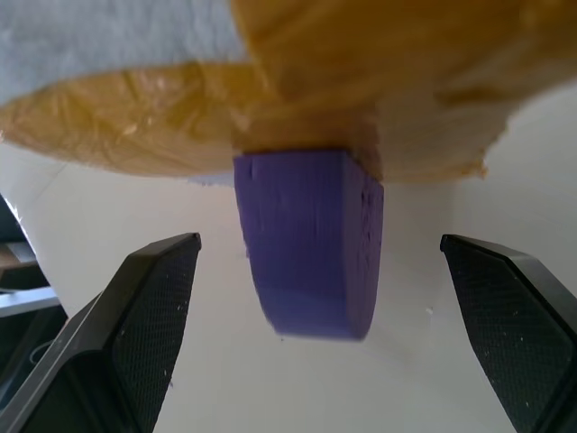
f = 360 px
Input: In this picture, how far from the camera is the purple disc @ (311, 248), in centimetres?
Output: Its depth is about 7.1 centimetres.
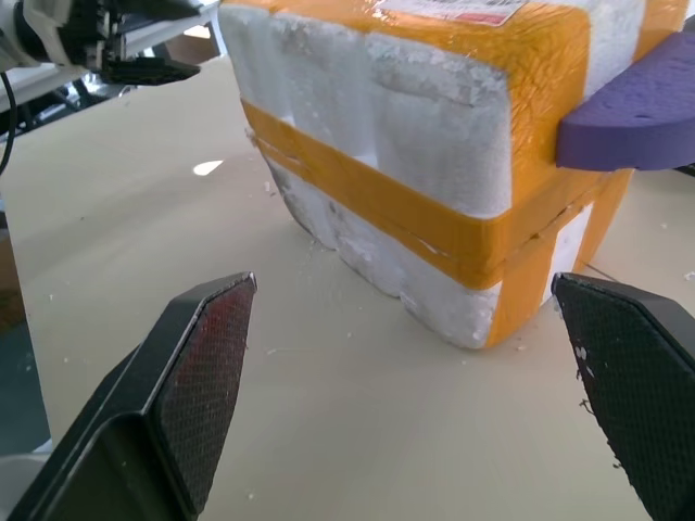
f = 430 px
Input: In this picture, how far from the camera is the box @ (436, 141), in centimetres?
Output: Its depth is about 17.7 centimetres.
